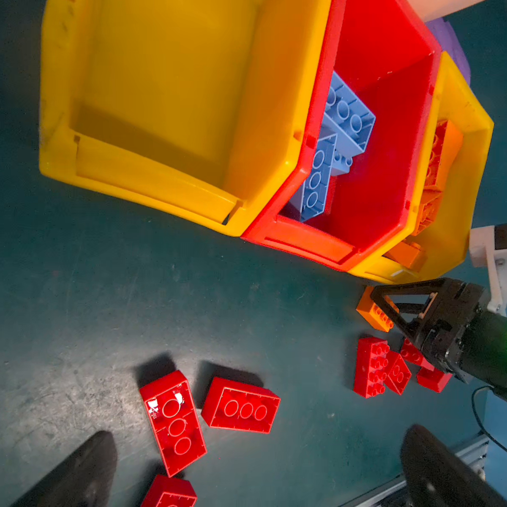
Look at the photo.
To drag the orange brick near <368, 314> toward the centre of the photo, which way should it be pulled, left or right? Answer: left
Does moving the yellow bin near <480, 132> to the image centre require decreasing its x-coordinate? Answer: yes
